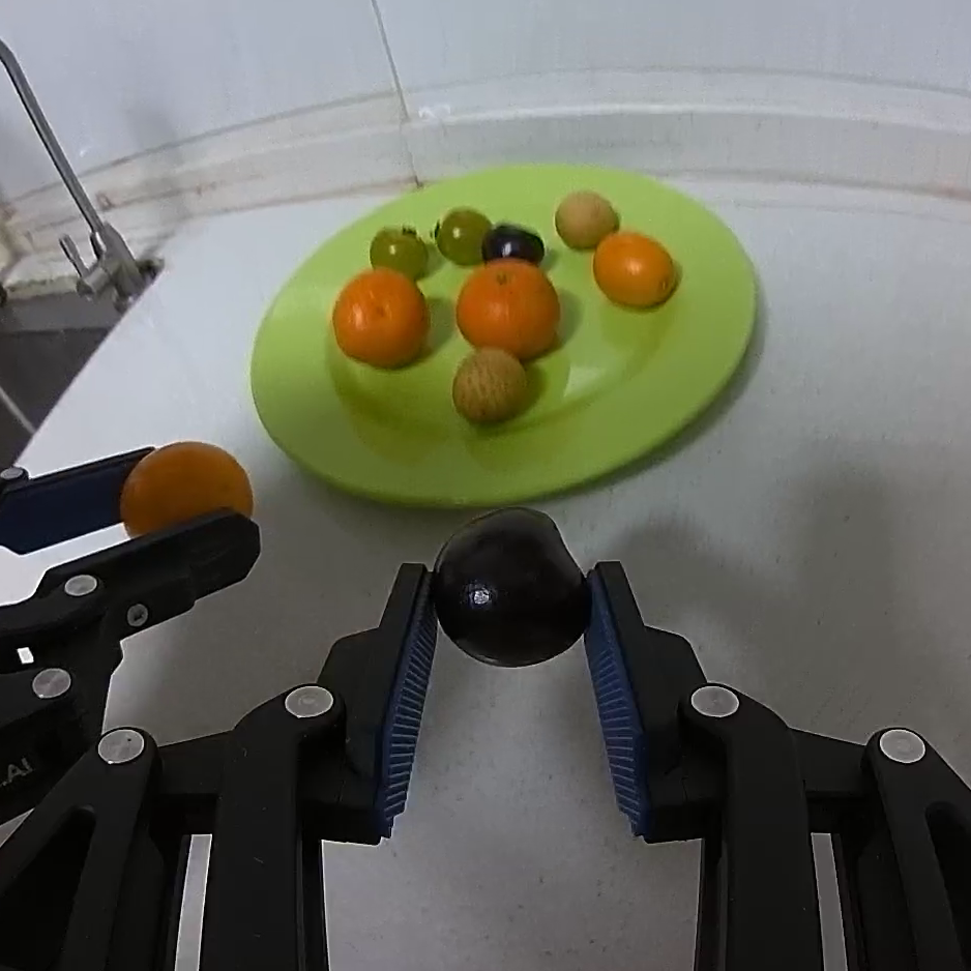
Were the dark plum swapped with the faucet, would the dark plum move toward the right side of the frame?
no
To hold on to the faucet for as long as possible while panning, which way should the camera go, left or right?
left
With one ping from a sonar on the camera, would it pick up the echo off the dark plum after the one off the faucet?
no
Treating the image as a 2D array with row 0 at the bottom, is the faucet in a lower-numbered row than the dark plum?
no
If the photo were a map with north at the top, would the faucet be south of the dark plum?
no
If the arm drove the camera straight at either of the dark plum or the faucet at the same speed, which would leave more time to stop before impact?
the faucet
